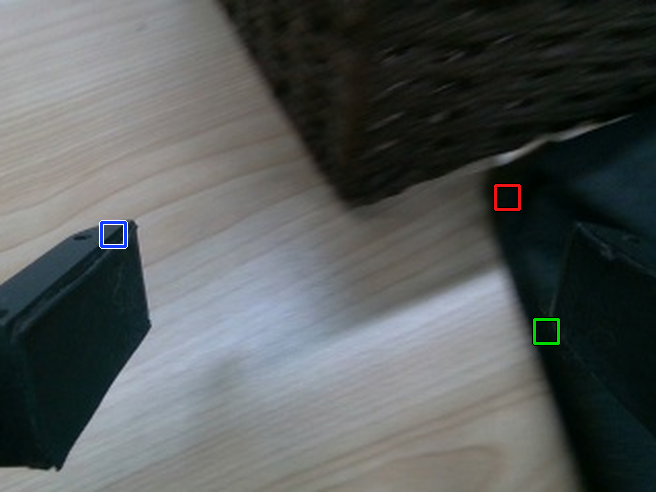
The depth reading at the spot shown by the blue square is 8.1 centimetres.
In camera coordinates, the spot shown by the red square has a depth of 14.9 centimetres.
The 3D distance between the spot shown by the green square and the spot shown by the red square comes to 4.4 centimetres.
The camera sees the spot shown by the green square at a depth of 13.6 centimetres.
